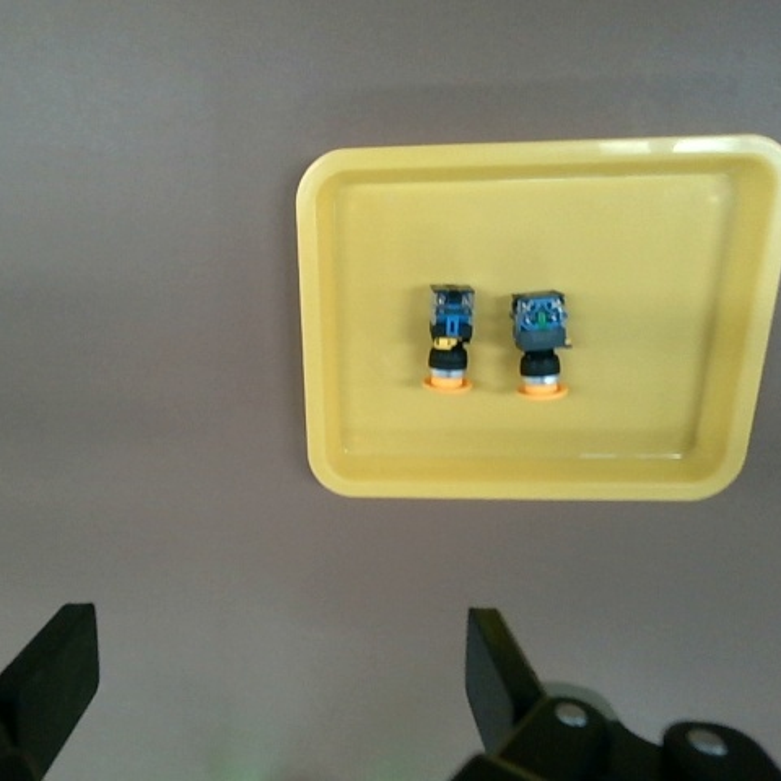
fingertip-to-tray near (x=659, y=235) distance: 417 mm
